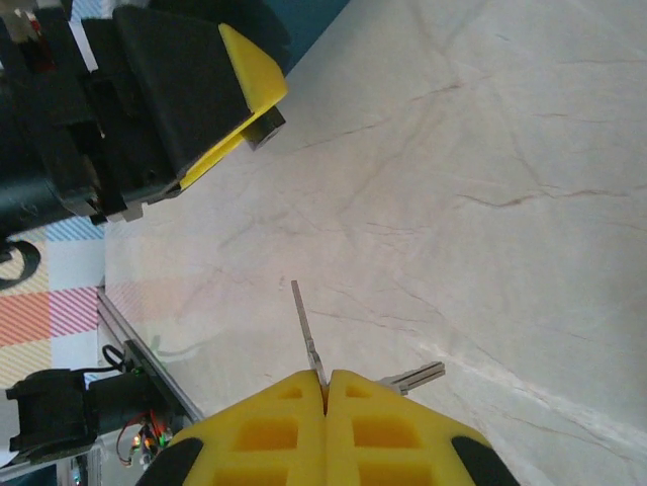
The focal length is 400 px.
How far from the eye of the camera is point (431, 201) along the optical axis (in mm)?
174

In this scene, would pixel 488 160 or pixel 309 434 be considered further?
pixel 488 160

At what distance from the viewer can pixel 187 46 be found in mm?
143

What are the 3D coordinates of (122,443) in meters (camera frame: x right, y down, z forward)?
(-0.258, 0.263, 0.518)

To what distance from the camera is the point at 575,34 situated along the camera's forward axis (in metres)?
0.128

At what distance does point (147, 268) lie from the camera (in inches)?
19.23

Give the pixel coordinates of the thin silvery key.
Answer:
(305,329)

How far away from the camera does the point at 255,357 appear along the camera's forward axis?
11.73 inches

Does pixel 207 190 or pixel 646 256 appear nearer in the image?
pixel 646 256

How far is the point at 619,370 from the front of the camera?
4.90 inches

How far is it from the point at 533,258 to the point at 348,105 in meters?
0.120

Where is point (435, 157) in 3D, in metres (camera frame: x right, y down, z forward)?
(0.050, -0.037, 0.171)

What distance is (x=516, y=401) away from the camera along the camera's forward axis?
150mm

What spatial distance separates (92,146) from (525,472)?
19.8cm

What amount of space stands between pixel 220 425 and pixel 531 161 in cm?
13.3

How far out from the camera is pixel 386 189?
0.631 ft

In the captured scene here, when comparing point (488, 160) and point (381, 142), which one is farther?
point (381, 142)

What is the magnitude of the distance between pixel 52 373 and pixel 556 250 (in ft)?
1.630
